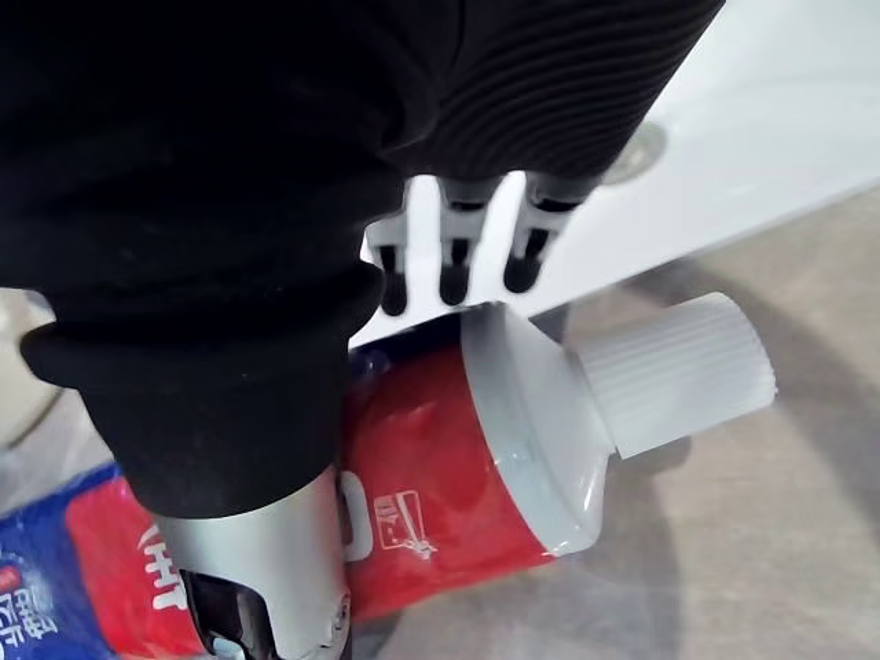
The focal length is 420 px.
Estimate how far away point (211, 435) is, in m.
0.067
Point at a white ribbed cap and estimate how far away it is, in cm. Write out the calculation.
Location: (674, 371)
Edge pixels: (595, 401), (760, 340)
Size in the image = sqrt((760 - 595)^2 + (401 - 340)^2) = 176 px
True size ≈ 4.4 cm
Distance from the camera = focal length * true size / size in the image = 420 * 4.4 / 176 = 10.5 cm
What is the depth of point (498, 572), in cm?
9.7
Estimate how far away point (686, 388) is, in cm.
10.4
